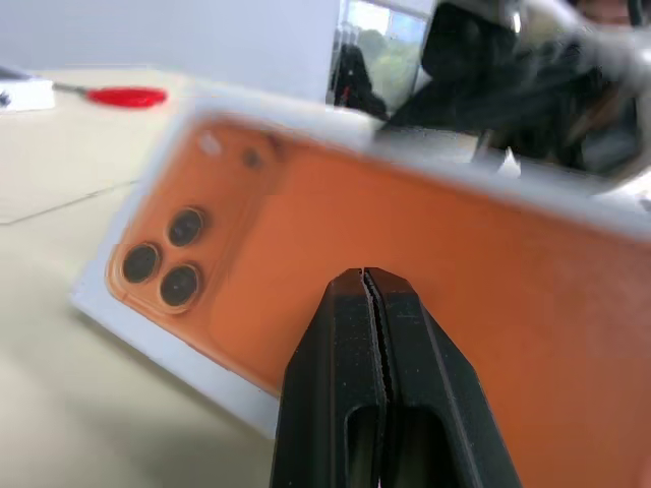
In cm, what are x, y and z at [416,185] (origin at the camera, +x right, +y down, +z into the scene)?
(2.7, -1.9, 12.1)

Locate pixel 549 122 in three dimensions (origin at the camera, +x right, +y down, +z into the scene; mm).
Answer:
(78, -44, 138)

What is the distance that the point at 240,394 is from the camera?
11.4 centimetres

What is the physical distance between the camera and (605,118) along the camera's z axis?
13.3 centimetres

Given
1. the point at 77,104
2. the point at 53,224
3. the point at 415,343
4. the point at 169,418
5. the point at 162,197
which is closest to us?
the point at 415,343

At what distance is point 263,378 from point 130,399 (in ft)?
0.14

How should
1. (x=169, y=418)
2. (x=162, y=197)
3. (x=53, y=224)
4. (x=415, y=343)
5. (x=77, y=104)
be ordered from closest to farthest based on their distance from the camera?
(x=415, y=343) → (x=169, y=418) → (x=162, y=197) → (x=53, y=224) → (x=77, y=104)

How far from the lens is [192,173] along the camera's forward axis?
148 mm

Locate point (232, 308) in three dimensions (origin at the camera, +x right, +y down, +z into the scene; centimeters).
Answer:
(-2.9, 1.9, 12.3)

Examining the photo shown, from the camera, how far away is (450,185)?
11.9 cm

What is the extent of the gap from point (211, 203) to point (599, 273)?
0.388ft

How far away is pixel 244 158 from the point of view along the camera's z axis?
14.4 centimetres

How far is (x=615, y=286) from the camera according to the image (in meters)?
0.10

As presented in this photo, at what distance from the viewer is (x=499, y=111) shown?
12.5cm

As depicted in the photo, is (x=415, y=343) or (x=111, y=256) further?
(x=111, y=256)

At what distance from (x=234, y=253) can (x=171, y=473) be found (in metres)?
0.06

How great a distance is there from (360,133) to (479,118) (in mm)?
37

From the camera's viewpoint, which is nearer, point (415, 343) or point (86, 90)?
point (415, 343)

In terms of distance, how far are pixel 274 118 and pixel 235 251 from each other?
0.173 ft

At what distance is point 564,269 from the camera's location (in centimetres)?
9.9

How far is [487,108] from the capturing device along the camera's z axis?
0.12 meters

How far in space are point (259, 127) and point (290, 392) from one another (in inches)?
4.32

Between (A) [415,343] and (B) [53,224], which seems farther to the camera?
(B) [53,224]
